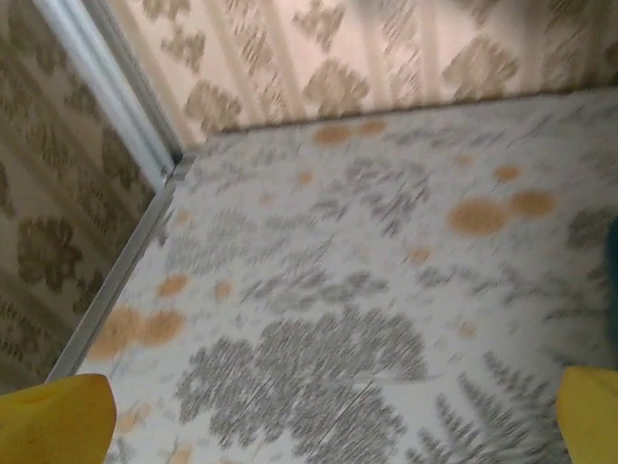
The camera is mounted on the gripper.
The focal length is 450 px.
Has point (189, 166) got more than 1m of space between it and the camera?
no

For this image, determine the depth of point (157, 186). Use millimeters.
537

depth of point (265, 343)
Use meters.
0.291

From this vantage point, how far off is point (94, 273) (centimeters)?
44.1

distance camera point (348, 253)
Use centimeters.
32.8

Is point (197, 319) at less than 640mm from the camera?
yes

